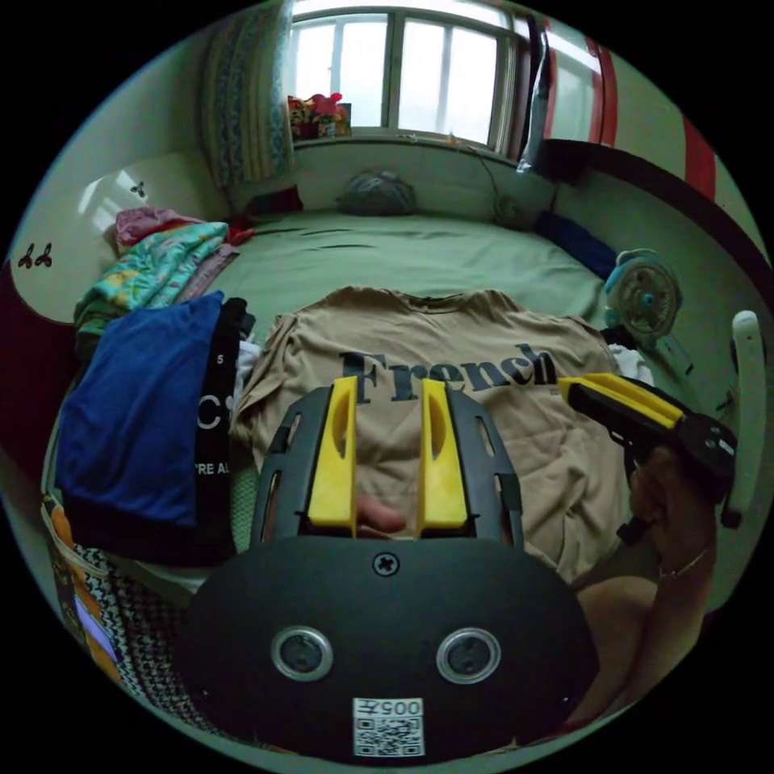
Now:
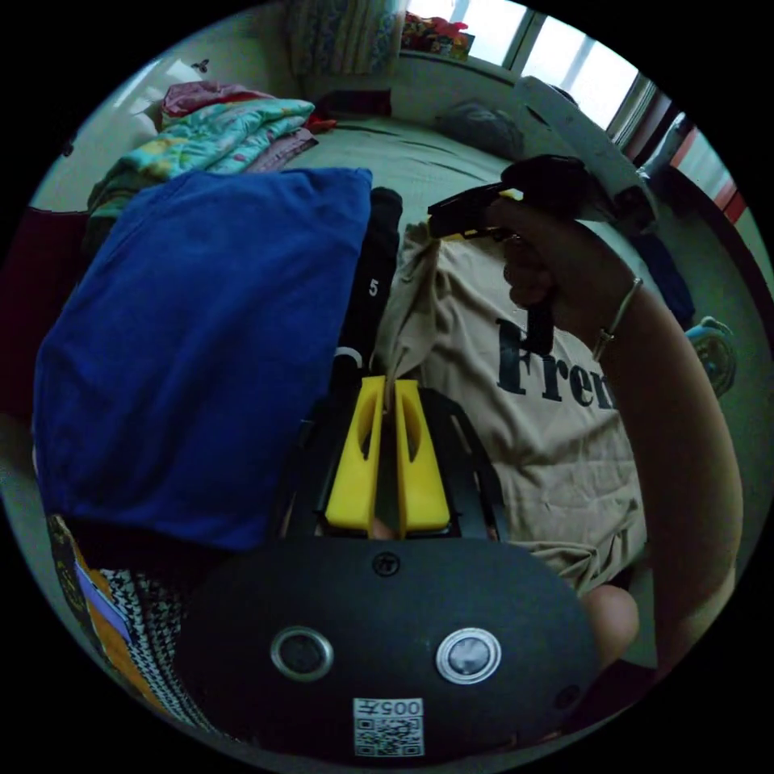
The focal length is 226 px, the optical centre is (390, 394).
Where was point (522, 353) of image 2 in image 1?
[367, 372]
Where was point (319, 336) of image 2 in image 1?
[189, 391]
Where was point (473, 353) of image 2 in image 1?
[315, 384]
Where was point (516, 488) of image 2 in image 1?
[373, 485]
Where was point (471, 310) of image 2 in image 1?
[318, 354]
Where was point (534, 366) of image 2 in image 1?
[381, 379]
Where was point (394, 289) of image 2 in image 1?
[257, 358]
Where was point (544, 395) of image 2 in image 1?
[394, 398]
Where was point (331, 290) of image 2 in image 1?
[194, 367]
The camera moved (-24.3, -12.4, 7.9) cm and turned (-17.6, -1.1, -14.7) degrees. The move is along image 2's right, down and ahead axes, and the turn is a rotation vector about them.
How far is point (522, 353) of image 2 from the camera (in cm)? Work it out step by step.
Match in image 1: (367, 372)
Lens distortion: too large to triangulate
Depth by eye ≈ 35.9 cm
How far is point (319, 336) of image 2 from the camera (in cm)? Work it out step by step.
Match in image 1: (189, 391)
Lens distortion: too large to triangulate
Depth by eye ≈ 18.3 cm
